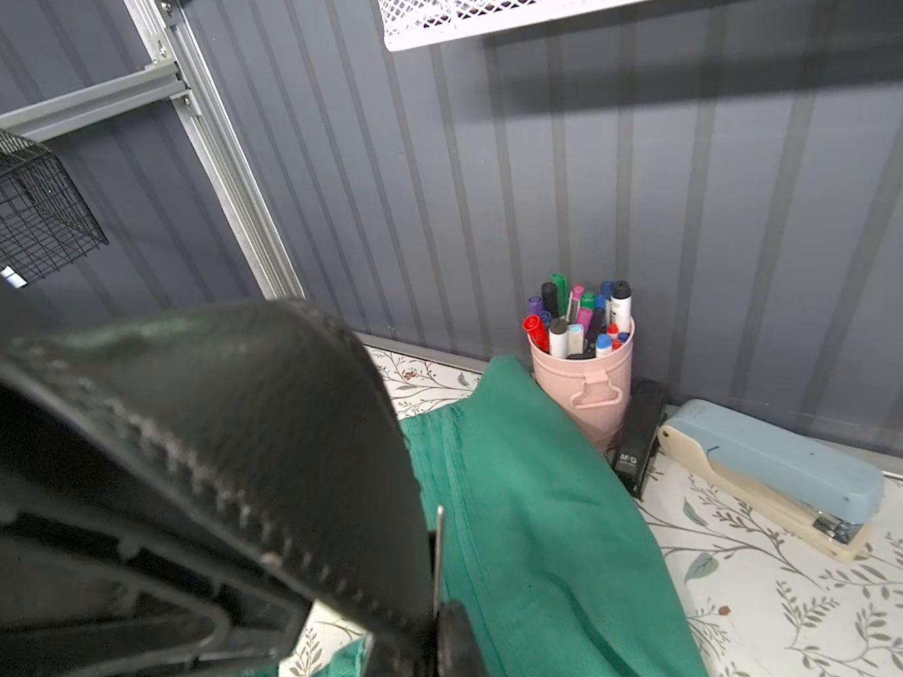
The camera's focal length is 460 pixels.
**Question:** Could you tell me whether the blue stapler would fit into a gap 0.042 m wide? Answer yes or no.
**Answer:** No

